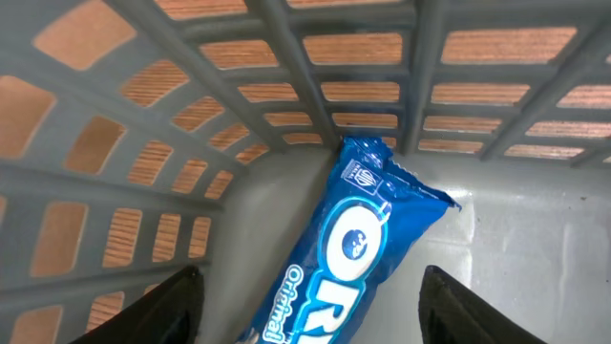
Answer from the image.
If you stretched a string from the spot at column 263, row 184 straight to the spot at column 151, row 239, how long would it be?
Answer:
5.8 cm
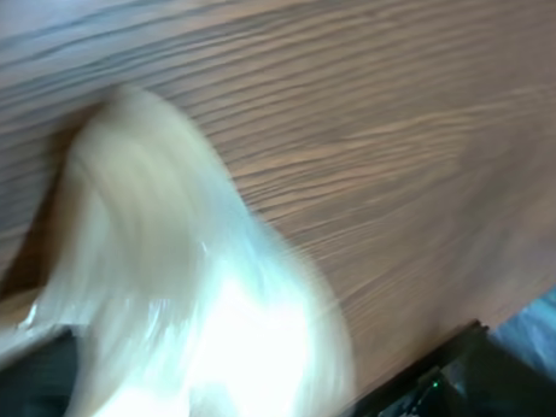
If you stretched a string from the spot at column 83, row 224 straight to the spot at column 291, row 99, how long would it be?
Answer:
15.4 cm
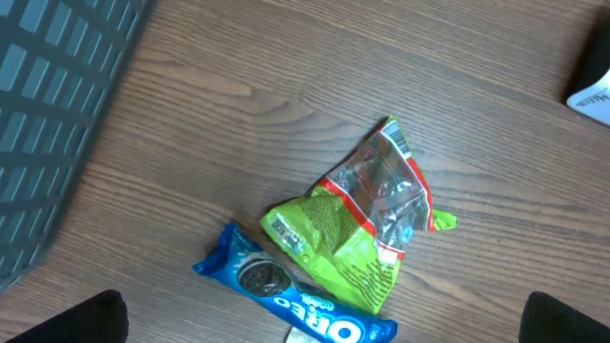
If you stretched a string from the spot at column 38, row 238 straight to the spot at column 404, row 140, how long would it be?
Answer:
33.2 cm
